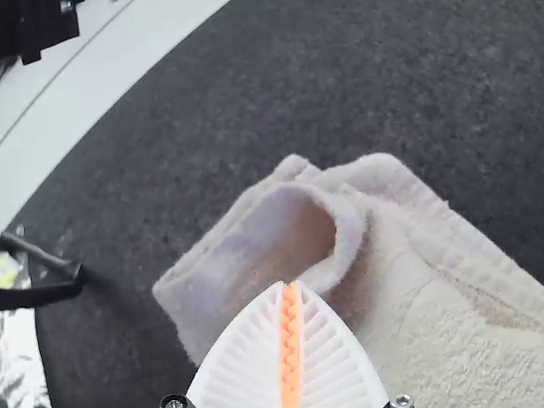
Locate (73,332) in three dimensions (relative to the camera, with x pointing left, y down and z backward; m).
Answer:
(0.143, 0.091, -0.313)

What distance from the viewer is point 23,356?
0.328 m

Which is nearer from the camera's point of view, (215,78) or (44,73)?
(215,78)

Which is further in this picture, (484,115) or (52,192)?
(52,192)

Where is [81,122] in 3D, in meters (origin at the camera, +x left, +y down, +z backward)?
(0.197, -0.085, -0.465)

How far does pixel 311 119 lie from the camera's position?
297mm

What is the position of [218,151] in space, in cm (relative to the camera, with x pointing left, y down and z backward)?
(3.6, -3.5, -32.6)

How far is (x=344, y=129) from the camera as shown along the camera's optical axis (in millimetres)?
280

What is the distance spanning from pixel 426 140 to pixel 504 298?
0.104 metres

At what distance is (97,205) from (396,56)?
0.252m

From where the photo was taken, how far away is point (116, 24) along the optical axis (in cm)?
56.7

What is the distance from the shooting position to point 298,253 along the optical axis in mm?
196

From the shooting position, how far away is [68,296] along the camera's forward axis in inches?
10.98

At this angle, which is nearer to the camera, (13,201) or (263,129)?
(263,129)

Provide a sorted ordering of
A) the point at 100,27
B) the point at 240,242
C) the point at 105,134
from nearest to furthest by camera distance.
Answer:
the point at 240,242 → the point at 105,134 → the point at 100,27

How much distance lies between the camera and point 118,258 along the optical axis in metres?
0.326

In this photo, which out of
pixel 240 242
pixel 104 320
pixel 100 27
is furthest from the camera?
pixel 100 27

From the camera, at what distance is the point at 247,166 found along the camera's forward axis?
0.305 metres

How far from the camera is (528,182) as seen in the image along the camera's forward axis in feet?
0.674

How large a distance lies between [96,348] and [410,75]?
26.5cm

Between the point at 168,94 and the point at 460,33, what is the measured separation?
0.243 meters

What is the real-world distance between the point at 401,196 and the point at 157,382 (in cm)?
16.7

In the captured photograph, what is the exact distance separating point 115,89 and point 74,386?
297mm
